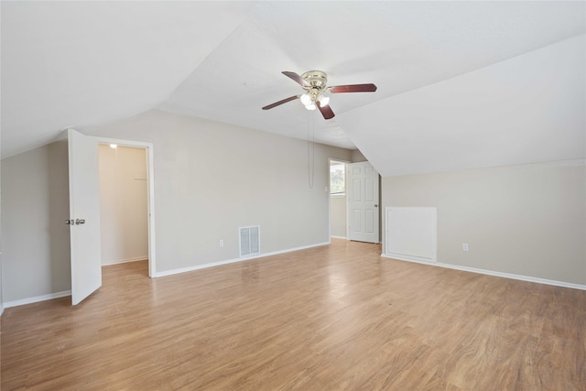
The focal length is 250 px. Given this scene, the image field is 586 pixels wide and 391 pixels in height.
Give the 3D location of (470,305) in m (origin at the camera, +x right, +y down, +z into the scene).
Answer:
(1.89, 1.17, 2.62)

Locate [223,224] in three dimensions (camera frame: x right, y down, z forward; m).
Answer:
(-1.25, 0.53, 4.45)

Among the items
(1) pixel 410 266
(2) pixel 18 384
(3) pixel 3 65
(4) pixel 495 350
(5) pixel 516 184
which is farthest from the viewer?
(1) pixel 410 266

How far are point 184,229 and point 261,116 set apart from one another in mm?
2234

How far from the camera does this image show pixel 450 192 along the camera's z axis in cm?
412

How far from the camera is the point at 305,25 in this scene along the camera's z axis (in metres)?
1.90

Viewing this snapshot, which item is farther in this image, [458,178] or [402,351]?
[458,178]

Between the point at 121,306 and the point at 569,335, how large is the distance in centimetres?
422

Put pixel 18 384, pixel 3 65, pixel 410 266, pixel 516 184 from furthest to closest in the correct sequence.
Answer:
pixel 410 266
pixel 516 184
pixel 18 384
pixel 3 65

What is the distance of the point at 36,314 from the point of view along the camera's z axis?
2.54 m

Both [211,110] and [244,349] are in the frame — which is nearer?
[244,349]

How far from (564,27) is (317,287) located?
11.0 feet

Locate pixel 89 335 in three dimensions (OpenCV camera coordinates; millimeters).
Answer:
(-1763, 1212, 2133)

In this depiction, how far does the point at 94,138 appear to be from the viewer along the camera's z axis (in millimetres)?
3215

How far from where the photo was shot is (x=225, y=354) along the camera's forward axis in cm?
184

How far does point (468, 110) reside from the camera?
305cm

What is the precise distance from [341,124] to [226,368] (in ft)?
11.7

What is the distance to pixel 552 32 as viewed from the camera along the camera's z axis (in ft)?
6.57

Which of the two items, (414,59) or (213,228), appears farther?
(213,228)

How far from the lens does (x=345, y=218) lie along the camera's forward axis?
7105 mm

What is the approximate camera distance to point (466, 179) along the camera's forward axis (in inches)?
156

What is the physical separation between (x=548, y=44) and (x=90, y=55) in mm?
3610

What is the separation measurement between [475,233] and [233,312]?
148 inches
